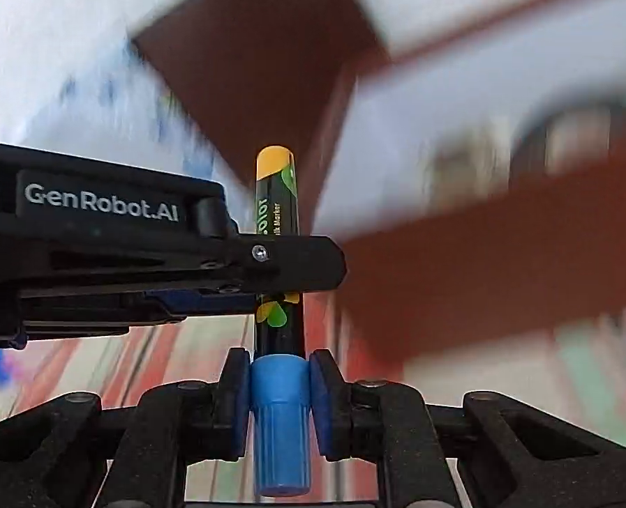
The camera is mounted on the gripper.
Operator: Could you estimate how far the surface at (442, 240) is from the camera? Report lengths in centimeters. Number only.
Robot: 20.6
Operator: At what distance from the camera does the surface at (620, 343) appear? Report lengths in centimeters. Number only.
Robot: 20.2
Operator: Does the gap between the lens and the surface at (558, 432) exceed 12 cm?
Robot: No
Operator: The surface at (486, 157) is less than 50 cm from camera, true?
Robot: Yes
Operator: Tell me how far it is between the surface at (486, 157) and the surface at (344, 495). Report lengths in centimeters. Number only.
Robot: 19.2
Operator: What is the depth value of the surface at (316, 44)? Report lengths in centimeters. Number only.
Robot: 45.0
